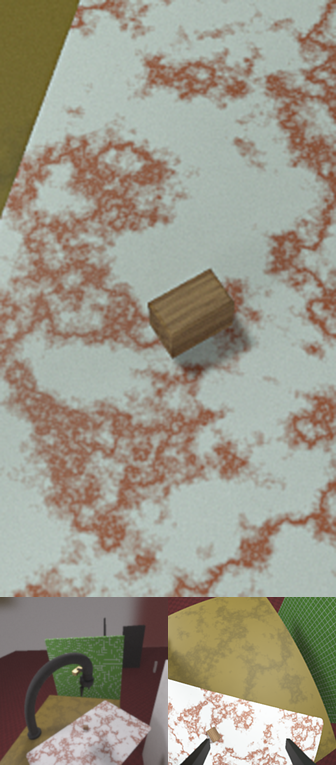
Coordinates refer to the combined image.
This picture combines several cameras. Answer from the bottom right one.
| range to the block located at column 213, row 734 from gripper tips | 231 mm |
